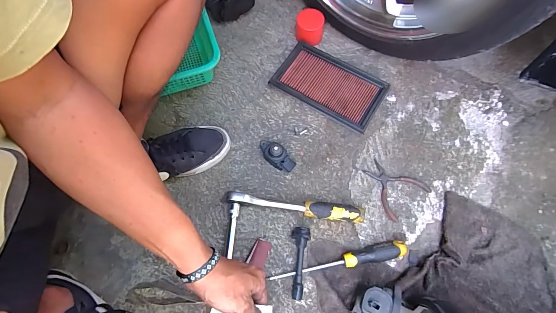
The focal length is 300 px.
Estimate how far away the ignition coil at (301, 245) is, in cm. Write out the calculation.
Opposite edges: (300, 226), (300, 300)
Actual span across the line of sight ≈ 13.1 cm
Apparent span = 300 - 226 = 74 px
Depth = focal length * actual span / apparent span = 300 * 13.1 / 74 = 53.1 cm
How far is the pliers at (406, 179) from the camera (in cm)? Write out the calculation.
Opposite edges: (361, 170), (431, 192)
Actual span across the line of sight ≈ 14.5 cm
Apparent span = sqrt((431 - 361)^2 + (192 - 170)^2) = 73 px
Depth = focal length * actual span / apparent span = 300 * 14.5 / 73 = 59.6 cm
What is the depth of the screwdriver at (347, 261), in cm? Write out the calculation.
Opposite edges: (267, 277), (408, 250)
Actual span across the line of sight ≈ 25.5 cm
Apparent span = sqrt((408 - 267)^2 + (277 - 250)^2) = 144 px
Depth = focal length * actual span / apparent span = 300 * 25.5 / 144 = 53.1 cm
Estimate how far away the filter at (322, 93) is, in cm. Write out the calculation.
Opposite edges: (285, 59), (376, 108)
Actual span across the line of sight ≈ 23.3 cm
Apparent span = sqrt((376 - 285)^2 + (108 - 59)^2) = 103 px
Depth = focal length * actual span / apparent span = 300 * 23.3 / 103 = 67.9 cm
